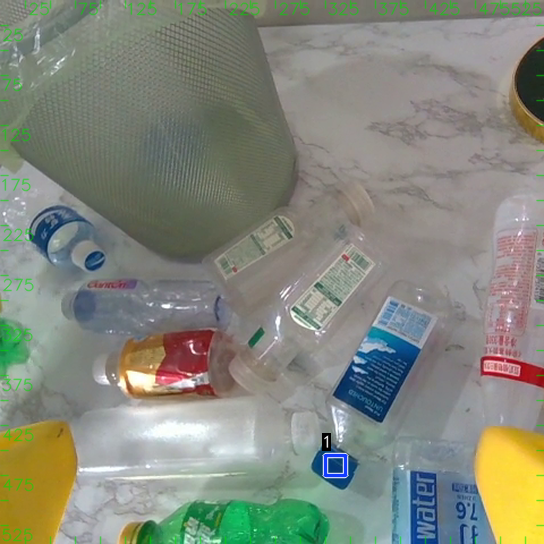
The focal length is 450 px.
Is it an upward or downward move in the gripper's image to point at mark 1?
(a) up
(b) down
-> b
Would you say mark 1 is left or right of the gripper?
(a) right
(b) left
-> a
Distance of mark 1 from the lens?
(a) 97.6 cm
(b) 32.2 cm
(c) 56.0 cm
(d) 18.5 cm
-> b
